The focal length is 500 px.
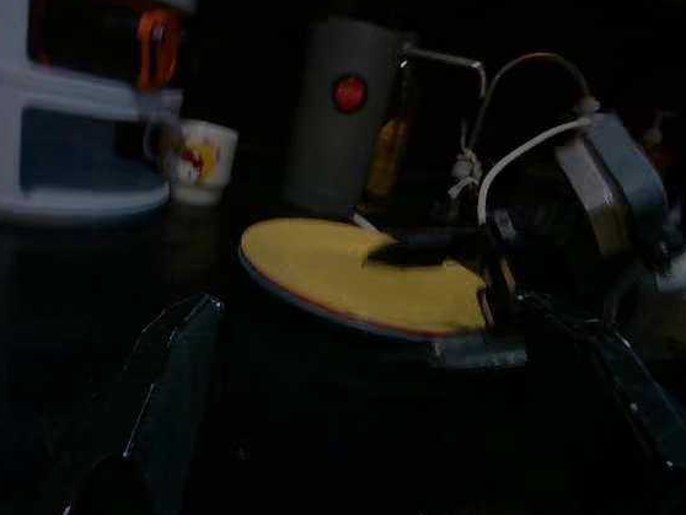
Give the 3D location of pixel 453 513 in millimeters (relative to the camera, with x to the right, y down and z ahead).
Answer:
(47, 109, 216)

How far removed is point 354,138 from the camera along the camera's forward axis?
0.64 m

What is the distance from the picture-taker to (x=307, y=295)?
13.46 inches

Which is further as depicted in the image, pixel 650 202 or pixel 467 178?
pixel 467 178

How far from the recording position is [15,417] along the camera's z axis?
0.668ft

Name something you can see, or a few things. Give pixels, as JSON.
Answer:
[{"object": "plate", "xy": [341, 274]}]

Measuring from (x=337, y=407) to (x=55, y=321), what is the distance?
163mm

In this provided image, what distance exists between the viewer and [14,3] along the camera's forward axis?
0.34 meters

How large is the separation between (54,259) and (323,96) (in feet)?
1.26

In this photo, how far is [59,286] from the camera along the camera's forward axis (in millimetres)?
314

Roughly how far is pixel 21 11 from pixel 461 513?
0.42 metres

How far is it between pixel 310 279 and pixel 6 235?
0.746 ft

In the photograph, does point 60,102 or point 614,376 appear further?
point 60,102

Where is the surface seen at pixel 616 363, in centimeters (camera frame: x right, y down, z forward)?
(4.2, 1.6, 7.8)

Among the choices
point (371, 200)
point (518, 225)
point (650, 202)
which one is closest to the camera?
point (650, 202)

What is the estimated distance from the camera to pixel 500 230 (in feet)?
1.02

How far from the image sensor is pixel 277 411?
0.25m

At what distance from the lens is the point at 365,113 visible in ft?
2.08
